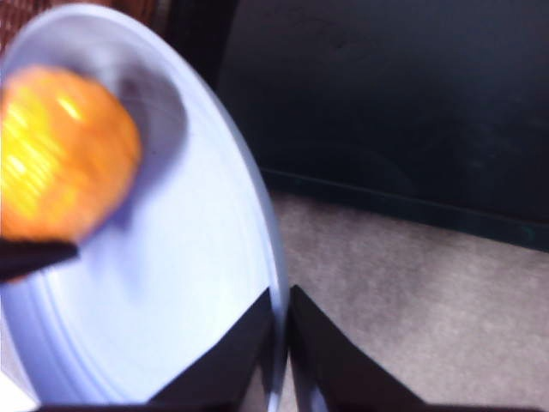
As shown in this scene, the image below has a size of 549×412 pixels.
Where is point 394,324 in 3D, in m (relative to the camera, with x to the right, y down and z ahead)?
(0.055, 0.058, 0.189)

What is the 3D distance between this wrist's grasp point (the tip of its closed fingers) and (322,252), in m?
0.090

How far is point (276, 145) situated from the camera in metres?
0.227

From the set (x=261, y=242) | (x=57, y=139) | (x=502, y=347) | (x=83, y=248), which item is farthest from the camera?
(x=83, y=248)

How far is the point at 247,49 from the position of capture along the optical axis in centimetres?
24.1

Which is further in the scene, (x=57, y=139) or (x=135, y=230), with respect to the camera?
(x=135, y=230)

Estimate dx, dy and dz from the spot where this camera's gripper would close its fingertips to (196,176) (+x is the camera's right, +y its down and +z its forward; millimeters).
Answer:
(-32, -40, 20)

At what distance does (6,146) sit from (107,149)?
3.5 centimetres

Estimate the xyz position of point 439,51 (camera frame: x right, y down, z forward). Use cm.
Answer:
(7.4, -7.2, 18.2)

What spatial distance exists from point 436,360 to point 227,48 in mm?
214

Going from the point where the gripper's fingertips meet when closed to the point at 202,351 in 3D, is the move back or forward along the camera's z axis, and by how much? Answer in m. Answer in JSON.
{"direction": "forward", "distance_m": 0.029}

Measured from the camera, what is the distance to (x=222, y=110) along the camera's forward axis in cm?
10.5

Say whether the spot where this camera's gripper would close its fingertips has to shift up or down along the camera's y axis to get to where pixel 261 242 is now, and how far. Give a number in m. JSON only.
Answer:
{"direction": "up", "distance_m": 0.020}

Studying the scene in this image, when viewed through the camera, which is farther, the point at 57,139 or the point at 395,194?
the point at 395,194

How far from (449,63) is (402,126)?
3.4 centimetres

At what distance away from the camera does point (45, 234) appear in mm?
157

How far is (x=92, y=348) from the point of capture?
19.6 centimetres

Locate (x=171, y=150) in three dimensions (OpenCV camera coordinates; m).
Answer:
(-0.042, -0.021, 0.148)

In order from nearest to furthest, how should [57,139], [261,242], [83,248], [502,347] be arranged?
1. [261,242]
2. [57,139]
3. [502,347]
4. [83,248]

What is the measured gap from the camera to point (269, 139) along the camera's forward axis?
0.229 m

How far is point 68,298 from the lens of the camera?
205 mm

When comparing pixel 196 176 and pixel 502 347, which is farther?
pixel 502 347

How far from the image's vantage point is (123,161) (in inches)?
6.05

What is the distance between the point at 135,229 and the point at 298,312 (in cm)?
9.9

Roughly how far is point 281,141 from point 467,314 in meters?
0.130

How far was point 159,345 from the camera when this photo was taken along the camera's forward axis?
0.169 metres

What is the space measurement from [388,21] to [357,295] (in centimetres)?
14.0
